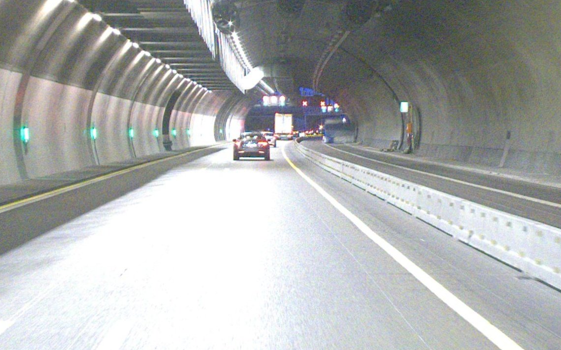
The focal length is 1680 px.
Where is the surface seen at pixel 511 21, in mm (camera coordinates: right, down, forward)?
(8156, -5383, 59465)

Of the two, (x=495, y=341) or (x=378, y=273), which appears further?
(x=378, y=273)

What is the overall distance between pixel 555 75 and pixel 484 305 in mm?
44001

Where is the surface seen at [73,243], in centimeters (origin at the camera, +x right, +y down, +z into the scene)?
(-278, 91, 2257)

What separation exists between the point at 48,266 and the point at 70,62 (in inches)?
1325

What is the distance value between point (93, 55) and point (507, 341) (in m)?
45.3

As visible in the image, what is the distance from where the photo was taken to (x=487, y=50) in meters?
69.5

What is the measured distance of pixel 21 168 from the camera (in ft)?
146

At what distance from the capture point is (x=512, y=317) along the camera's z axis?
45.7ft

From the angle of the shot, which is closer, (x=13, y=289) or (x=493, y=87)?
(x=13, y=289)

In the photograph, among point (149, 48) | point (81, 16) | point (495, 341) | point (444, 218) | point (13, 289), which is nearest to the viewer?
point (495, 341)

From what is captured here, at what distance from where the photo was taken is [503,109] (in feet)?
240

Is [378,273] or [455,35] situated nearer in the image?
[378,273]

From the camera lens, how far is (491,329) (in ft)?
42.7

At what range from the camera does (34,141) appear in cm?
4769

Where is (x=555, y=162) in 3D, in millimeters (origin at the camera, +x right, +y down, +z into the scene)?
(9592, -451, 58712)

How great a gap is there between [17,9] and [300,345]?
27.5m

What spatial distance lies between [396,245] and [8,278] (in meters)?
6.73

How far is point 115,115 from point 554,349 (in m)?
60.2

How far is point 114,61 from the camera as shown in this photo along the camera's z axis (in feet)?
208

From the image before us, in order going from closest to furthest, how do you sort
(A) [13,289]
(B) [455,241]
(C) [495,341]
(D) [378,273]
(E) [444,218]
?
(C) [495,341] → (A) [13,289] → (D) [378,273] → (B) [455,241] → (E) [444,218]

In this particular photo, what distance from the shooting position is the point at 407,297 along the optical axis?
1538 cm

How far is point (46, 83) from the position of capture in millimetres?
48684
